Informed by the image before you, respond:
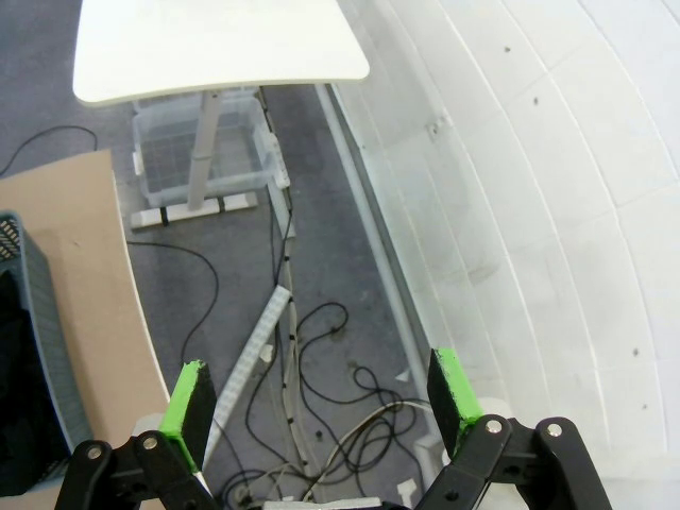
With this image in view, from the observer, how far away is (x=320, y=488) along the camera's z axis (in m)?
1.312

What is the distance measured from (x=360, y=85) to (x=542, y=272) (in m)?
1.102

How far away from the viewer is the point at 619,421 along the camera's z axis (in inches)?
32.54

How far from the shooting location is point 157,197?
1244 mm

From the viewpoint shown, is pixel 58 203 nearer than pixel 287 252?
Yes

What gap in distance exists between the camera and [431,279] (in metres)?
1.466

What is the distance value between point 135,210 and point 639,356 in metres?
1.701

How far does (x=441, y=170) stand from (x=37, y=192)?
119.1 cm

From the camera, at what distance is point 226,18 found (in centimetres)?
64.5

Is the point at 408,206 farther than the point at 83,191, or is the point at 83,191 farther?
the point at 408,206

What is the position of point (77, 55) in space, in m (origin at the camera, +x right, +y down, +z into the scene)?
(-0.479, -0.382, 0.506)

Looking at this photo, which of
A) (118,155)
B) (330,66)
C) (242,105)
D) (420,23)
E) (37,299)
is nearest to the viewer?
(37,299)

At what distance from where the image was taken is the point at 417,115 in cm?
131.8

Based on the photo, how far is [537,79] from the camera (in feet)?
2.815

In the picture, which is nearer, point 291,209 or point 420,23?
point 420,23

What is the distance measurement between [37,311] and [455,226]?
48.42 inches

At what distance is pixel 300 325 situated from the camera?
1.455m

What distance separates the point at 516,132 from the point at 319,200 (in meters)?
0.887

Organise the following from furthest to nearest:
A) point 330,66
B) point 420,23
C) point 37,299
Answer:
1. point 420,23
2. point 330,66
3. point 37,299

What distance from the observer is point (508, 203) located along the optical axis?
1073 mm

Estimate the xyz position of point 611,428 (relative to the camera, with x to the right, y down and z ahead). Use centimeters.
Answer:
(79.6, 47.8, 85.5)

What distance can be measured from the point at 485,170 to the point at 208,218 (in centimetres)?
100.8

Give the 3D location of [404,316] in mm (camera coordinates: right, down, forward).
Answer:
(272, 214, 1608)
